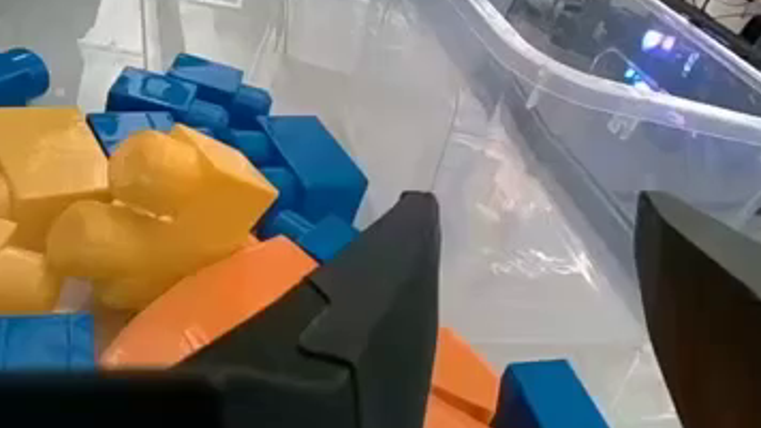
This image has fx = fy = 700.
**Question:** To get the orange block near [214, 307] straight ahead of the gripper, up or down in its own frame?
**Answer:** down

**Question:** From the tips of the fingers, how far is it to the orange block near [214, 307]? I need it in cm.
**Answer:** 16.7 centimeters

